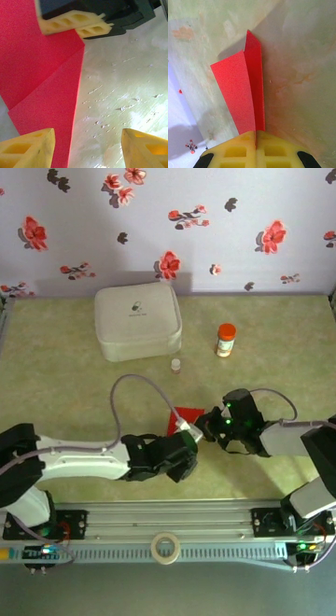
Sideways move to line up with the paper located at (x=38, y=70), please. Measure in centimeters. 5.0 cm to the left
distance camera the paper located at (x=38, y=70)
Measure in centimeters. around 13.5 cm
